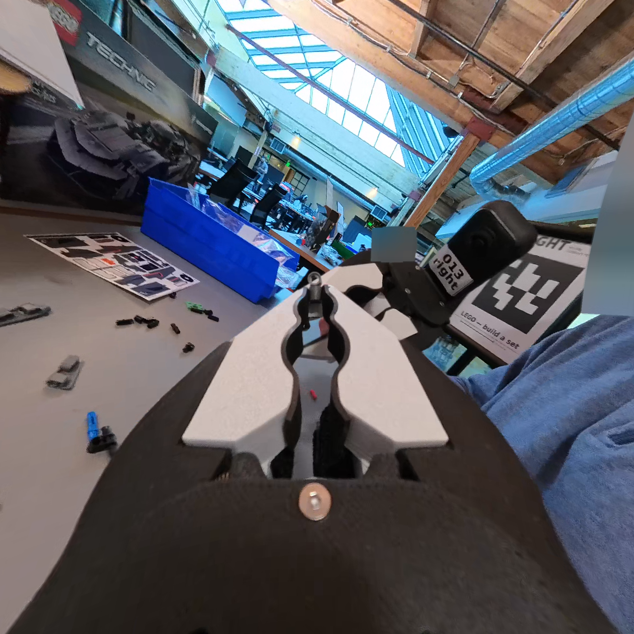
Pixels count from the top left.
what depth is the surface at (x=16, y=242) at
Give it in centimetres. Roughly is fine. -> 31 centimetres or so.
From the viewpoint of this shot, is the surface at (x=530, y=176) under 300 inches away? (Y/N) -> Y
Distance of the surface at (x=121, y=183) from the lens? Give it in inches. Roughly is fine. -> About 20 inches.
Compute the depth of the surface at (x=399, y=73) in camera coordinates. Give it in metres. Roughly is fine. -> Roughly 3.48 metres.
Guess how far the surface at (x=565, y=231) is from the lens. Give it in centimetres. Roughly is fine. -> Close to 52 centimetres.
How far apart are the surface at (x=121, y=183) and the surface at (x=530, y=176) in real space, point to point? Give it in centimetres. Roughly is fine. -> 475 centimetres
